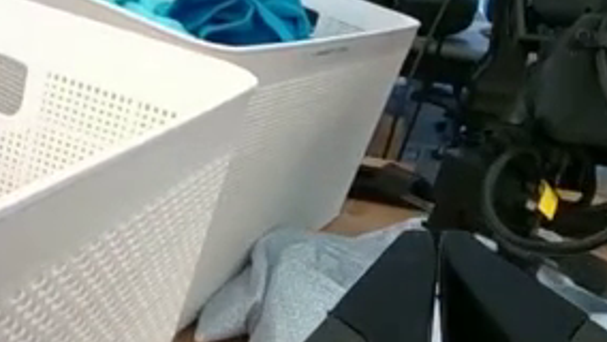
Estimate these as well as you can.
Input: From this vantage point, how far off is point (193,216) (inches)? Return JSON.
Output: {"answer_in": 10.2}
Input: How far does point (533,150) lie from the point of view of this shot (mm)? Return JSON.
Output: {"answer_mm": 445}
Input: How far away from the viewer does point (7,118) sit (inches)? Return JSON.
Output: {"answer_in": 12.5}
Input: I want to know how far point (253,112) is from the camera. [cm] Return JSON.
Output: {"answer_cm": 42.3}
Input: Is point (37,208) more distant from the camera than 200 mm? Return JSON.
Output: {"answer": false}
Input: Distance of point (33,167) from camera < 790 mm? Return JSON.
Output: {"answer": true}
